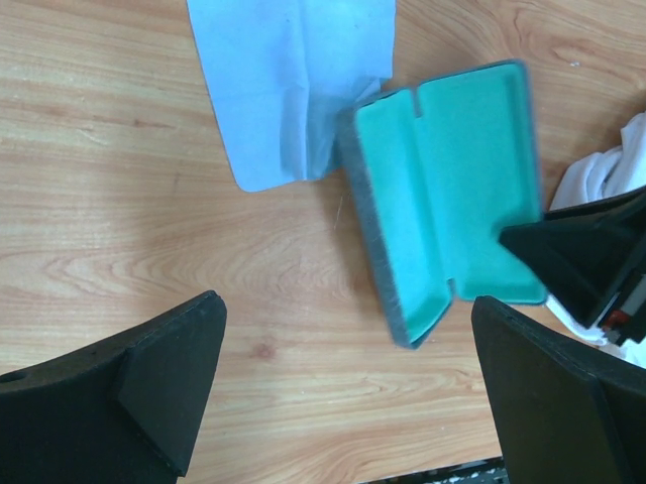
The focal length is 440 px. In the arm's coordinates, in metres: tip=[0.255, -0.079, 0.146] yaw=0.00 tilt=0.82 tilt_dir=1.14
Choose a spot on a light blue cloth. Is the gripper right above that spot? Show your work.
Light blue cloth: at (297, 54)
Going straight down, the gripper lands at: (257, 245)
Offset right in the picture ≈ 0.023 m
Offset up in the picture ≈ 0.115 m
Picture right, in the arm's axes = (cos(yaw), sin(yaw)) = (cos(0.00), sin(0.00)) = (1.000, 0.000)
Picture up, in the arm's axes = (-sin(yaw), cos(yaw)) = (0.000, 1.000)
Move = offset right × picture right + offset up × picture up = 0.023 × (1.000, 0.000) + 0.115 × (0.000, 1.000) = (0.023, 0.115) m
Goal = tip + move = (0.255, -0.079) + (0.023, 0.115) = (0.278, 0.036) m
Distance to move = √(0.023² + 0.115²) = 0.117 m
Lined up (within 0.02 m)? 0.117 ≥ 0.02, so no
